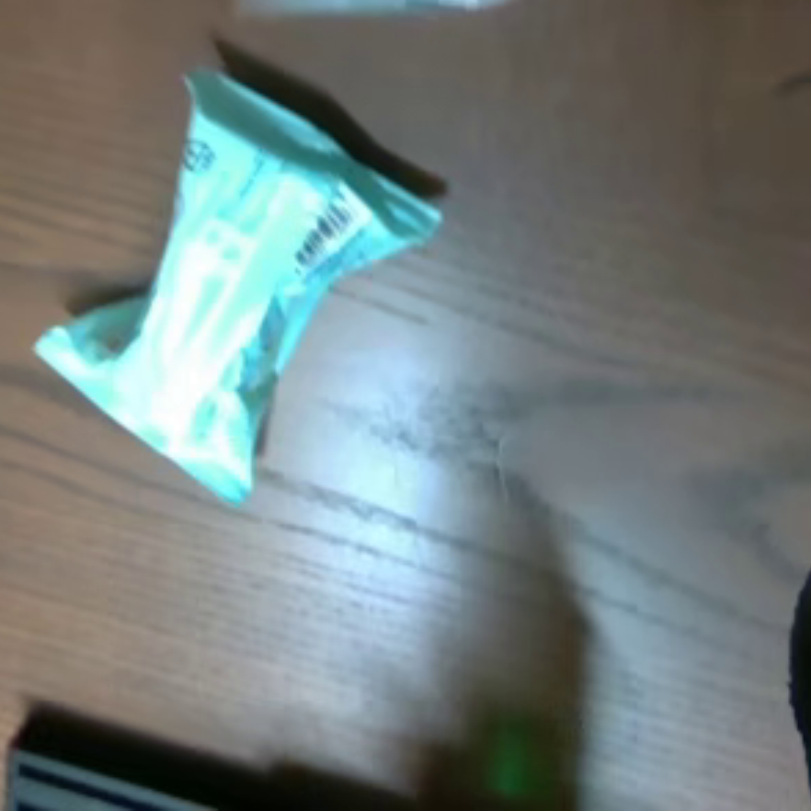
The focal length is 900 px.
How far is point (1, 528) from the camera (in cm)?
35.9
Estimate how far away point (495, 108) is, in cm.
27.6
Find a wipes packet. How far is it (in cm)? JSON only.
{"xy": [293, 216], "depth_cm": 26.5}
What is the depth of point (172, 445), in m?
0.30
